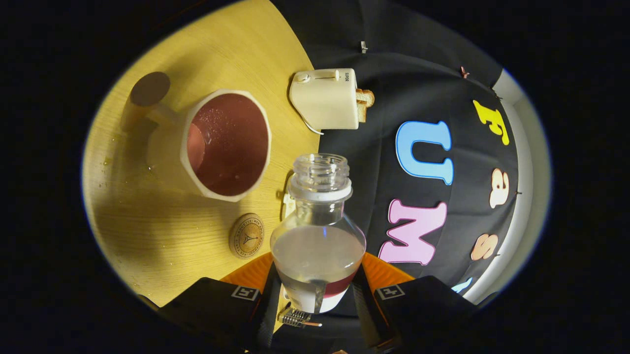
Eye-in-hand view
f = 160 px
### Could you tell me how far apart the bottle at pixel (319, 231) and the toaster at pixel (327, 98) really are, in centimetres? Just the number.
32.4

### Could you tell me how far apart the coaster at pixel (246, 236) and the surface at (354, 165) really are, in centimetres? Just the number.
53.0

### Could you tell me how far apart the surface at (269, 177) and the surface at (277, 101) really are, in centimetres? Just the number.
19.8

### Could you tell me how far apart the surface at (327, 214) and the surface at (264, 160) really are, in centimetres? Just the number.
6.6

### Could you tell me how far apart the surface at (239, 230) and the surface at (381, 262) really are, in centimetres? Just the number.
22.1

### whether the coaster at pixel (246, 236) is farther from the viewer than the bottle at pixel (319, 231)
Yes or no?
yes

